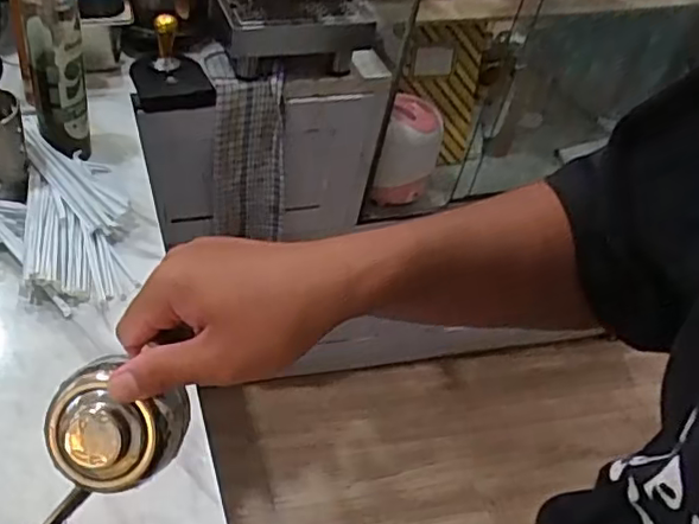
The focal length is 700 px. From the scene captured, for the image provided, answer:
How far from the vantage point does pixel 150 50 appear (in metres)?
1.25

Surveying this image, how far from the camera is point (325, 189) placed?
1.40m

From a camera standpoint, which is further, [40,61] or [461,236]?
[40,61]

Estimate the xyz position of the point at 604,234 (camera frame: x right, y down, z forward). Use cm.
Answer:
(13.1, -1.2, 42.0)

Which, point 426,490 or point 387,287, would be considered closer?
point 387,287

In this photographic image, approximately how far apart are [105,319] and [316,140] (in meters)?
0.66

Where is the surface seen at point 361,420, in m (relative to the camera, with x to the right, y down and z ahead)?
(0.018, 0.390, 1.716)

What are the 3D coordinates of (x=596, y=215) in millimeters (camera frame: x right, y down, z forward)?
(128, -23, 424)

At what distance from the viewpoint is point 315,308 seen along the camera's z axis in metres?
0.35

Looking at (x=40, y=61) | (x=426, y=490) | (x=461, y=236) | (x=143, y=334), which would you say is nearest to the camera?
(x=143, y=334)

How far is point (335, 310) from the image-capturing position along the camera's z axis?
1.153 feet

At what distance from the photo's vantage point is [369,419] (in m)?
1.73

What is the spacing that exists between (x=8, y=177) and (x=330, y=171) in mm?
670

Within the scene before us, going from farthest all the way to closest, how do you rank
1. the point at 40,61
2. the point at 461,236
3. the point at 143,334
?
the point at 40,61, the point at 461,236, the point at 143,334

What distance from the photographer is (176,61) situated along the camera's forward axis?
1166mm

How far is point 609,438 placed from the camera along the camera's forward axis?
1.88 m

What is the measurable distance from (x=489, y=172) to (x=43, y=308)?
121.5 cm

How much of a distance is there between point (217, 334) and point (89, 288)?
1.594 feet

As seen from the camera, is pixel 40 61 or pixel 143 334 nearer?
pixel 143 334

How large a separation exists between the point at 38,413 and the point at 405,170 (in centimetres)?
101.1

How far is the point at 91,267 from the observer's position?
78.7 cm

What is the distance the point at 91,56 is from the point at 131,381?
0.93m

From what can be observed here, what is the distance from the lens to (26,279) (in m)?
0.74
